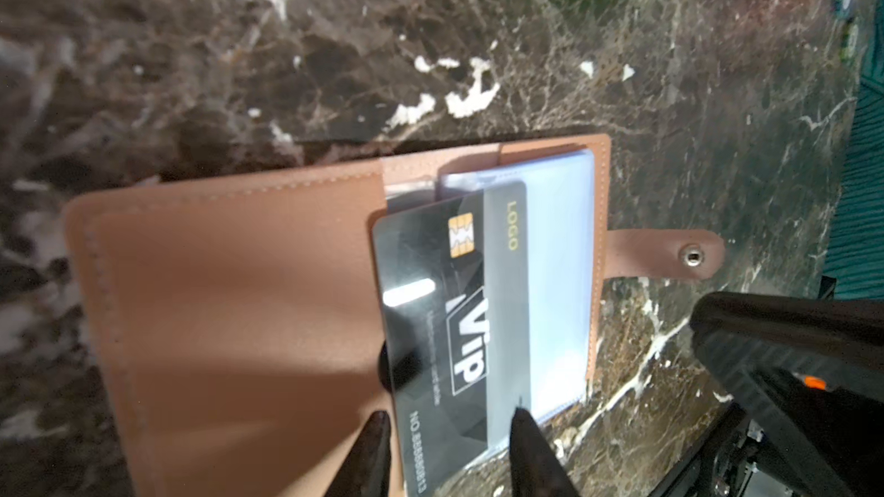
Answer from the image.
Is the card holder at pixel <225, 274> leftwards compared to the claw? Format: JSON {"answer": true}
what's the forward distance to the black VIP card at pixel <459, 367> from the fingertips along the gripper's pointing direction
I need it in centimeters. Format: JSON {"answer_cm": 2.2}
